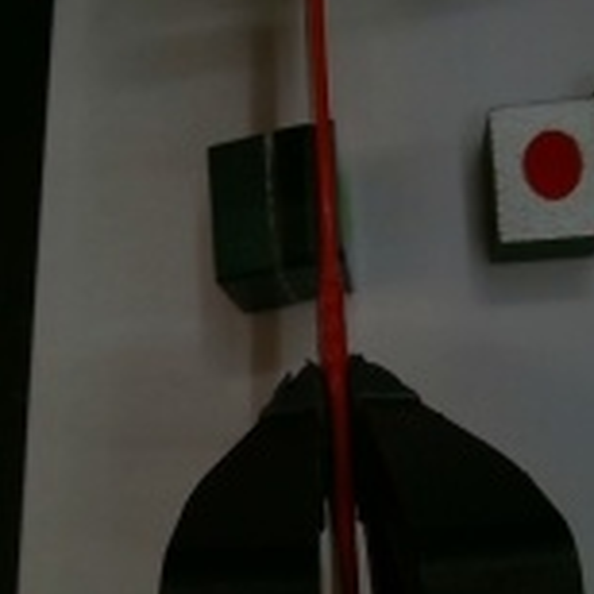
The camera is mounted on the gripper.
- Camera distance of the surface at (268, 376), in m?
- 0.223m
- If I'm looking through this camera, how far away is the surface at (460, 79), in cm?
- 23.2cm
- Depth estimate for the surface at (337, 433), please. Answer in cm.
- 11.3cm
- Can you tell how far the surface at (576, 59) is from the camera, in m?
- 0.226m
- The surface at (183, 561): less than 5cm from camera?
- no
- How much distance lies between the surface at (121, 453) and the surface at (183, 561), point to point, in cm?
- 16.3cm
